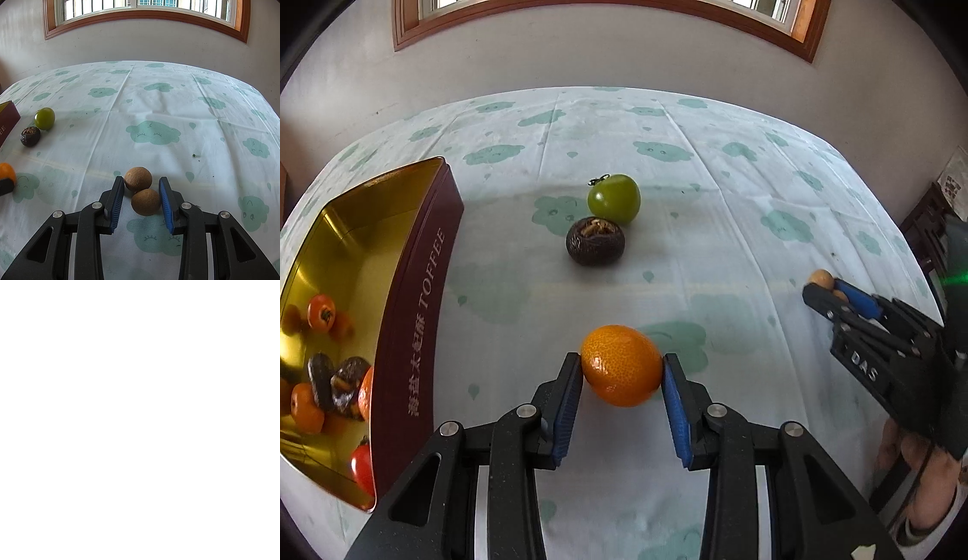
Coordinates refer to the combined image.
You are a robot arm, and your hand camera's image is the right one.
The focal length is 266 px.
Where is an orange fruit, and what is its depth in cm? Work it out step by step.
Location: (621, 366)
Endpoints: (600, 326), (644, 402)
Size in the image = √((644 − 600)² + (402 − 326)²) = 88 px
Actual size ≈ 3.8 cm
Distance from the camera = focal length × actual size / size in the image = 266 × 3.8 / 88 = 11.5 cm
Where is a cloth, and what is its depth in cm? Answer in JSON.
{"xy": [732, 241], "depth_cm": 19.3}
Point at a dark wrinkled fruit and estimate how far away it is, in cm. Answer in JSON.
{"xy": [594, 241], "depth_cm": 15.3}
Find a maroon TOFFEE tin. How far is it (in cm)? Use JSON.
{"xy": [422, 326], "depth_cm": 11.5}
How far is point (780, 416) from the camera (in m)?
0.12
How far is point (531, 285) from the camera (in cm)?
15.5
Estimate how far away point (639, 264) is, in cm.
17.1
